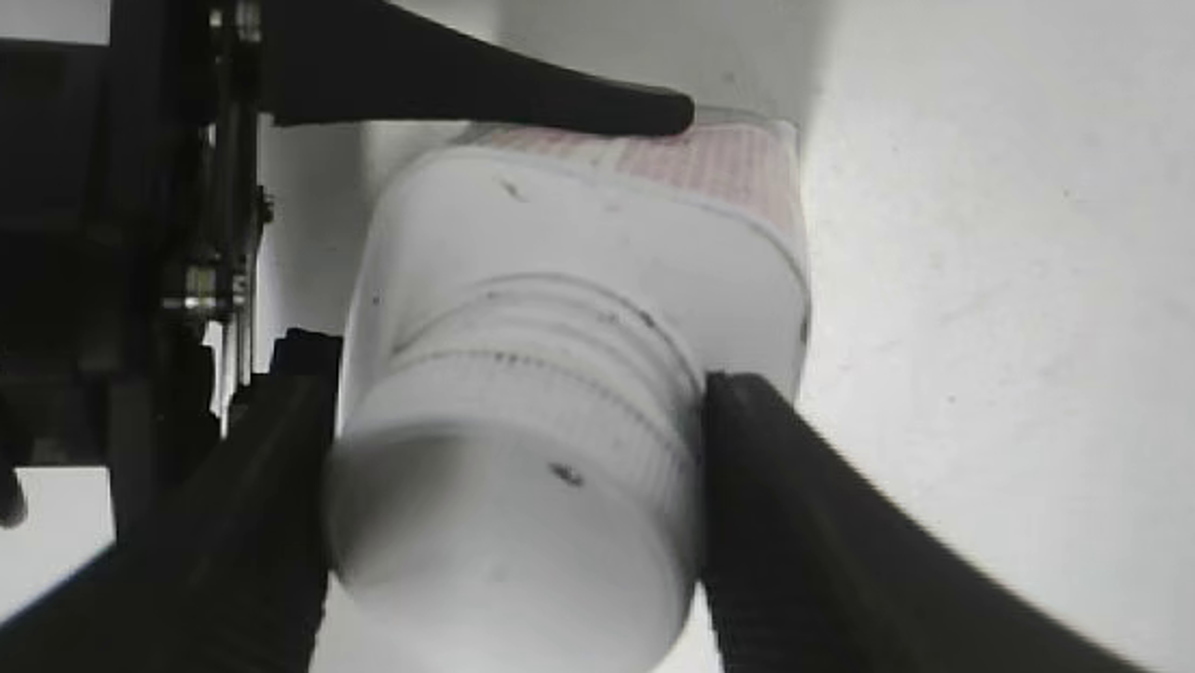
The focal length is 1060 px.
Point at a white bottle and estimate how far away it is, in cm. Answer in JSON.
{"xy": [557, 281], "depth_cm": 11.4}
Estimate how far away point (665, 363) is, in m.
0.109
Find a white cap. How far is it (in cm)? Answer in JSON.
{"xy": [514, 482], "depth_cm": 9.9}
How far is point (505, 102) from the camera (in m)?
0.155
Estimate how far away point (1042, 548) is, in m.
0.227
